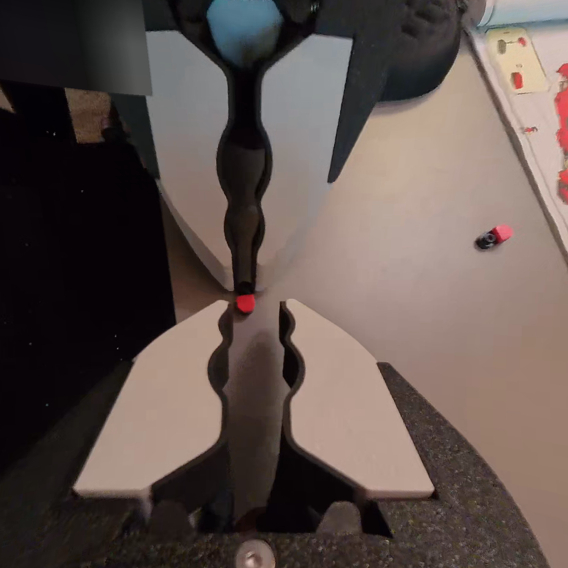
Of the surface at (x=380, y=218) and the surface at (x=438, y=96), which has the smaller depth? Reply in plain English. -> Looks like the surface at (x=380, y=218).
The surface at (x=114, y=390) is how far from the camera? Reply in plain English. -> The depth is 7.9 cm.
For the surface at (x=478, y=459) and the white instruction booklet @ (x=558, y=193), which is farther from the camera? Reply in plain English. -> That would be the white instruction booklet @ (x=558, y=193).
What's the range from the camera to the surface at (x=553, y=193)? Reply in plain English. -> About 20.3 cm.
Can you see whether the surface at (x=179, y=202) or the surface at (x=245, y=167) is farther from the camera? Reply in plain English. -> The surface at (x=245, y=167), it's more distant.
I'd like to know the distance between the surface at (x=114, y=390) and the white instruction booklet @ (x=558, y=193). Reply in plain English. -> 23.8 cm or so.
